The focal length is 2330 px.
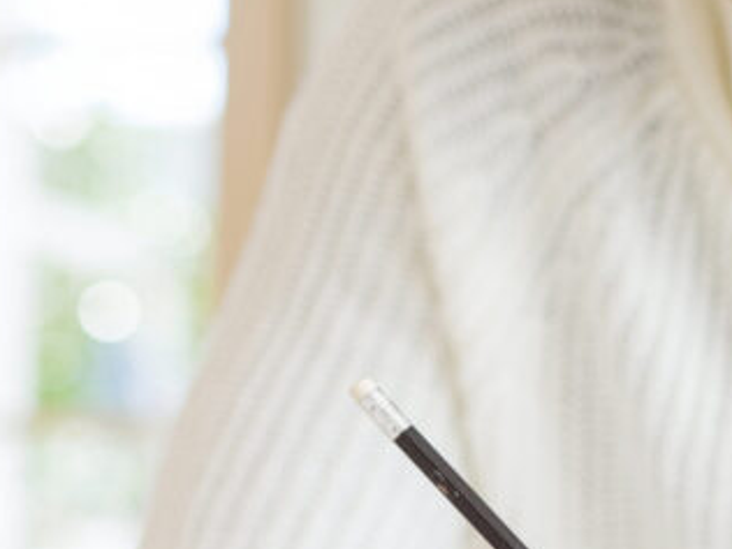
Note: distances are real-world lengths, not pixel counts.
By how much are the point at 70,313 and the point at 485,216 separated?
189 cm

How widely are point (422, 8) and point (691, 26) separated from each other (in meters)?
0.16

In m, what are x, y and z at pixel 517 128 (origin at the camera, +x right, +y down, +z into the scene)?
(0.09, -0.09, 1.41)

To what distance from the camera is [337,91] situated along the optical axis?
4.70 feet

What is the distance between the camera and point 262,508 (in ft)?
4.09

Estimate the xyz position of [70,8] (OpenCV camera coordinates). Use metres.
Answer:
(-0.39, -0.36, 3.22)

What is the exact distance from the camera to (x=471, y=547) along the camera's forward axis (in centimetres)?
143

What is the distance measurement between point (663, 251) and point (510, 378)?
120 mm

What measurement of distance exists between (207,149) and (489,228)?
1852mm

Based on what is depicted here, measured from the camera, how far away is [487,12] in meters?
1.43

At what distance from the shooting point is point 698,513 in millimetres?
1339

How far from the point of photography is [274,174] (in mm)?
1447

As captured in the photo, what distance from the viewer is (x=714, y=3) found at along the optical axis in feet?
4.72

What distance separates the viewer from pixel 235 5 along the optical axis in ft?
9.10

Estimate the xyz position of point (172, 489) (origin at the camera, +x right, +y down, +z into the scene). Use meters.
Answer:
(-0.10, 0.12, 1.29)

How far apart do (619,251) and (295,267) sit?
0.63 feet

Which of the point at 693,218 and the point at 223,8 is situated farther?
the point at 223,8

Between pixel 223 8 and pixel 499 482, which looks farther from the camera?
pixel 223 8

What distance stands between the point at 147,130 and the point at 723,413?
1912 millimetres

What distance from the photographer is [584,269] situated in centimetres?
139
